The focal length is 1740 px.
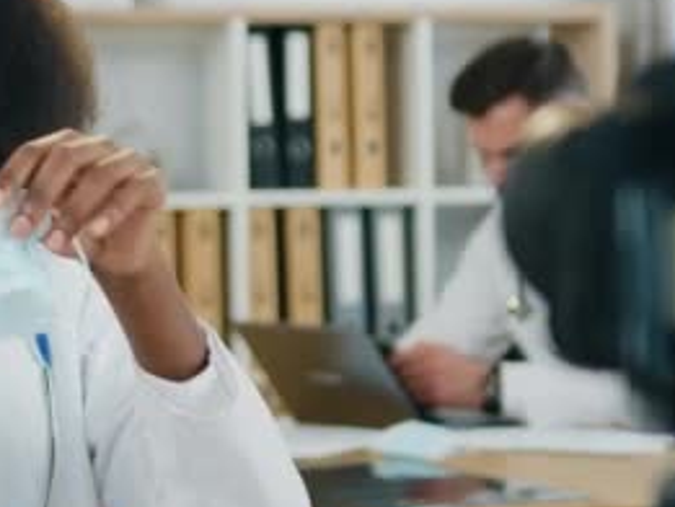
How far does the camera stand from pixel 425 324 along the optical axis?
3611mm

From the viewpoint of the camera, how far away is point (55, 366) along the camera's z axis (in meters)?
1.51

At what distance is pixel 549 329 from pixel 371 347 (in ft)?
7.02

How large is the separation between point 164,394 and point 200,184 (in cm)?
303

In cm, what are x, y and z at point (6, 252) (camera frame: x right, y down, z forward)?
(-25, 0, 128)

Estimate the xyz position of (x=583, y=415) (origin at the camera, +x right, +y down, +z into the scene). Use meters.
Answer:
(0.40, 0.26, 2.88)

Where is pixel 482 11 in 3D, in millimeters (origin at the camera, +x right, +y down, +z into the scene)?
(345, -579, 4197)

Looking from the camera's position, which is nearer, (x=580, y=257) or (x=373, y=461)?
(x=580, y=257)

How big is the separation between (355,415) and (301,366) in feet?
0.39

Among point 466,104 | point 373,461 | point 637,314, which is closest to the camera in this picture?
point 637,314

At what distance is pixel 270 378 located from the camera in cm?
297

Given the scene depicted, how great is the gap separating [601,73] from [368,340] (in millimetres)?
1710

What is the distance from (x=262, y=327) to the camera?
9.59ft

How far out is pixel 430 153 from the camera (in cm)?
416

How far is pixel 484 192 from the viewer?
4.25 metres

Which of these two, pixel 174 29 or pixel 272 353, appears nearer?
pixel 272 353

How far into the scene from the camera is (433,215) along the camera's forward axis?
4.32 meters

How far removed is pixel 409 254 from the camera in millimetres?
4211

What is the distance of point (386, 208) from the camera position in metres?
4.15

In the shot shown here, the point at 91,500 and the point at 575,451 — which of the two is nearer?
the point at 91,500

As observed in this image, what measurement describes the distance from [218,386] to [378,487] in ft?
3.15

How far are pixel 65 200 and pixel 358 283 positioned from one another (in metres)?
2.91

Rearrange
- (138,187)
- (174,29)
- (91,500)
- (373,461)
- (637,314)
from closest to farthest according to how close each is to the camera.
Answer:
(637,314), (138,187), (91,500), (373,461), (174,29)
